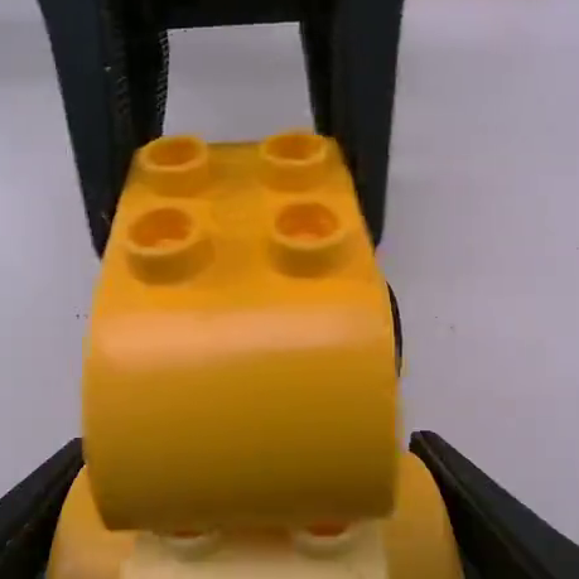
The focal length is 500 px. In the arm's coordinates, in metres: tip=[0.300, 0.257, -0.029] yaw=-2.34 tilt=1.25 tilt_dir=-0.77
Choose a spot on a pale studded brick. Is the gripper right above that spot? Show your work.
Pale studded brick: at (254, 561)
Where the gripper would land: (258, 463)
Gap right in the image ≈ 0.000 m
Gap up in the image ≈ -0.025 m
Image right, in the arm's axes = (cos(yaw), sin(yaw)) = (cos(-2.34), sin(-2.34)) = (-0.696, -0.718)
Image up, in the arm's axes = (-sin(yaw), cos(yaw)) = (0.718, -0.696)
Move = gap right * image right + gap up * image up = 0.000 * (-0.696, -0.718) + (-0.025) * (0.718, -0.696) = (-0.018, 0.017) m
Target = tip + move = (0.300, 0.257) + (-0.018, 0.017) = (0.282, 0.274) m
Length of the move = sqrt((-0.018)^2 + 0.017^2) = 0.025 m
Lined up (within 0.02 m)? 0.025 >= 0.02, so no
